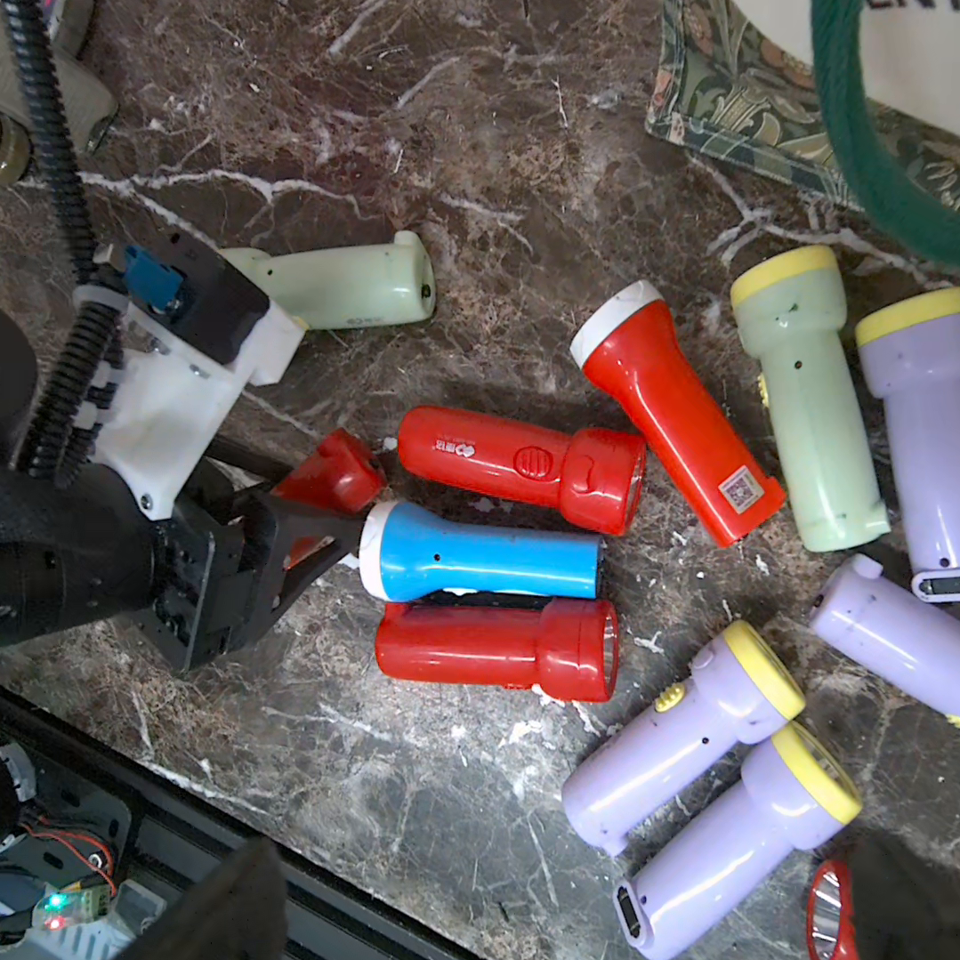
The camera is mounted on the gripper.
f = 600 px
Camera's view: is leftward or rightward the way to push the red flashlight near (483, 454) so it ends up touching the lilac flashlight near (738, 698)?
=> rightward
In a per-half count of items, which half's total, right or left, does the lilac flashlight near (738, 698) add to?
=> right
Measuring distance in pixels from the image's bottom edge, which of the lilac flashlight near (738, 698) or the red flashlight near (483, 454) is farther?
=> the red flashlight
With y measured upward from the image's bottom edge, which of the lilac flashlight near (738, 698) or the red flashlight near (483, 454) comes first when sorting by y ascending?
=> the lilac flashlight
